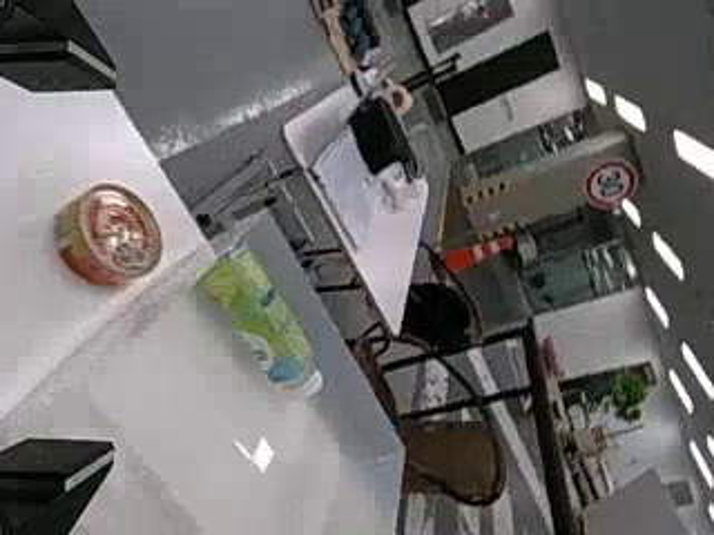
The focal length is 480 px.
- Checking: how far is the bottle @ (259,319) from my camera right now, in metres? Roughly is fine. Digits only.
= 0.47
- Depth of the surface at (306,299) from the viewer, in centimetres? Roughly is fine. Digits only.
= 50
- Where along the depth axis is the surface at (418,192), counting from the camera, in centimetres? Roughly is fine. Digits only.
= 196
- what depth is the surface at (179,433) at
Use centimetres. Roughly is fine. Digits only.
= 39
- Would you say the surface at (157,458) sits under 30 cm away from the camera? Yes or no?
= no
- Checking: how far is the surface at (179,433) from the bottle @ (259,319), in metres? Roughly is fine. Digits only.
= 0.13
